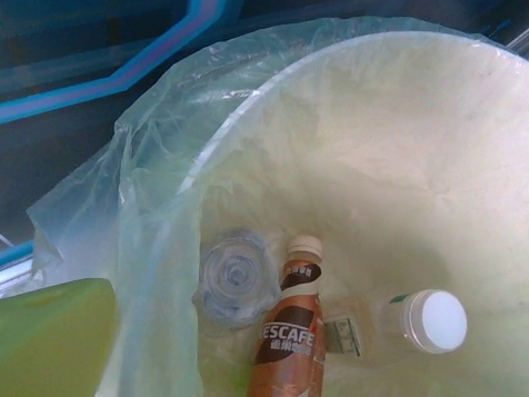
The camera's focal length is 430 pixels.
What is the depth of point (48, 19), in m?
0.16
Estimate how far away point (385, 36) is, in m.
0.18
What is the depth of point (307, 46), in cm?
16.4
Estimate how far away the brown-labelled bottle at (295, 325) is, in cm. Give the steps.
Physical size ≈ 5.1 cm
Opposite edges: (264, 322), (324, 329)
Apparent size = √((324 − 264)² + (329 − 322)²) = 60 px
Distance = focal length × physical size / apparent size = 430 × 5.1 / 60 = 36.5 cm
